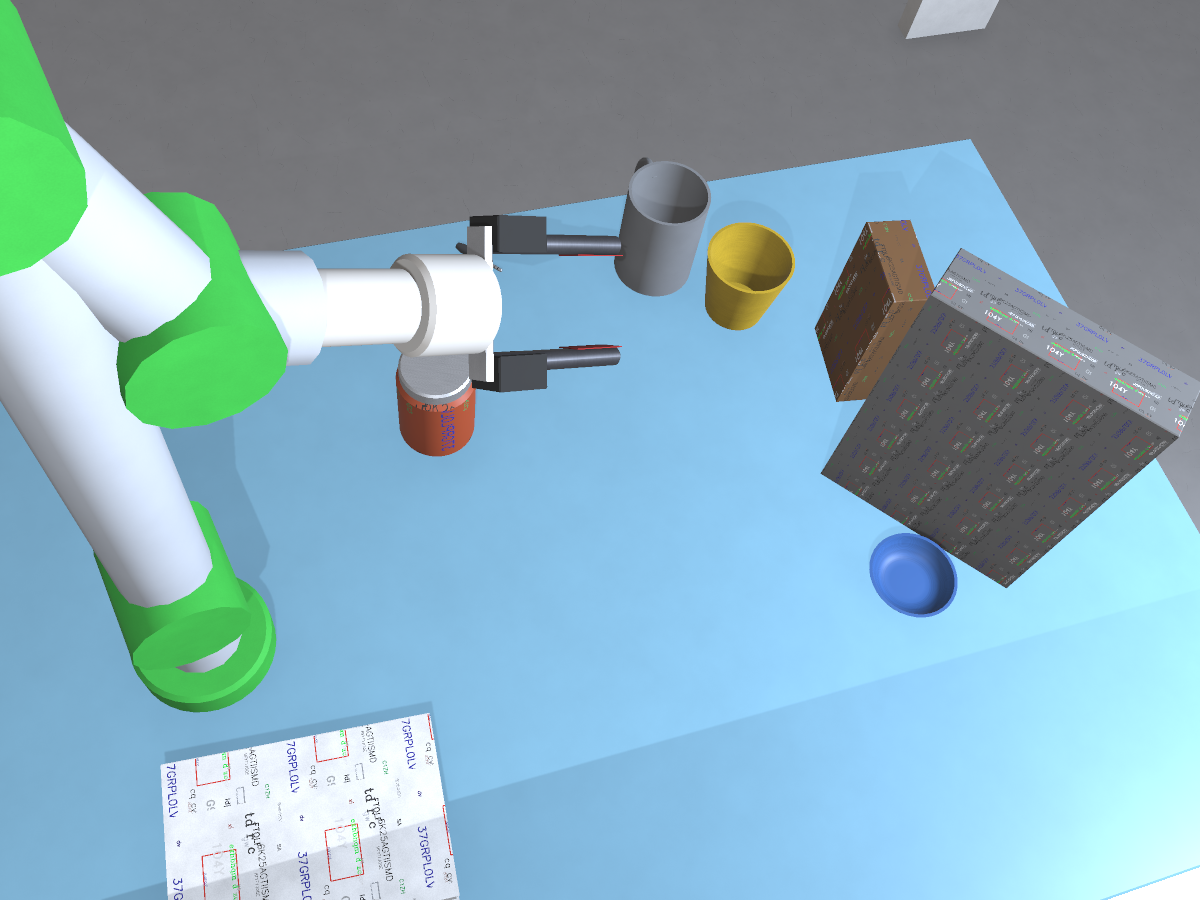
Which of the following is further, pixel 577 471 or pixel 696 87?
pixel 696 87

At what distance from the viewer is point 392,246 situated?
1.20 m

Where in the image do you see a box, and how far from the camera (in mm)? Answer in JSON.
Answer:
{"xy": [872, 307], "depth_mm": 1058}

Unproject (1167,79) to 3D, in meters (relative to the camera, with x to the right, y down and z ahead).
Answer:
(1.181, -0.771, 2.386)

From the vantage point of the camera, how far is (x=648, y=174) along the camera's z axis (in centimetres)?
114.6

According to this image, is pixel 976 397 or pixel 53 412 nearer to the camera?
pixel 53 412

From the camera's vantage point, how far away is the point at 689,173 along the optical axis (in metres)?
1.14

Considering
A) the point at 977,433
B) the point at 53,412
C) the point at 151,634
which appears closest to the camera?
the point at 53,412

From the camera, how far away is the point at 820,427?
1148mm

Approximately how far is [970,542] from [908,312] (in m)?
0.22

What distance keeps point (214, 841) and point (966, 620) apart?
677mm

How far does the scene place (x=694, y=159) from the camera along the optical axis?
2130 mm

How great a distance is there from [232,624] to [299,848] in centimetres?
18.6

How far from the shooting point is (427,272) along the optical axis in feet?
2.26

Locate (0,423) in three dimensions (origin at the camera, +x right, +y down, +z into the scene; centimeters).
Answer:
(-54.9, -2.4, 104.9)

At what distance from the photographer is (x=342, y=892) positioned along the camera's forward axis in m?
0.87

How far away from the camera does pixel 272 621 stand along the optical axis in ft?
3.19

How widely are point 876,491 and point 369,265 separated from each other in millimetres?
557
